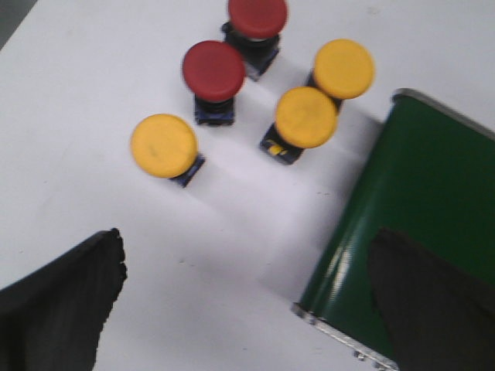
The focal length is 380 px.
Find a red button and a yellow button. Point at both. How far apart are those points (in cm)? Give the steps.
Red button: at (257, 18), depth: about 23.3 cm
Yellow button: at (164, 143), depth: about 21.8 cm
Offset in the image plane: about 9.4 cm
Depth offset = 23.3 - 21.8 = 1.5 cm
Distance = sqrt(offset in the image plane^2 + depth offset^2) = sqrt(9.4^2 + 1.5^2) = 9.5 cm
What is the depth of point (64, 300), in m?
0.079
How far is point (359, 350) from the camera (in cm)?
21.4
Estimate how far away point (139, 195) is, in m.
0.285
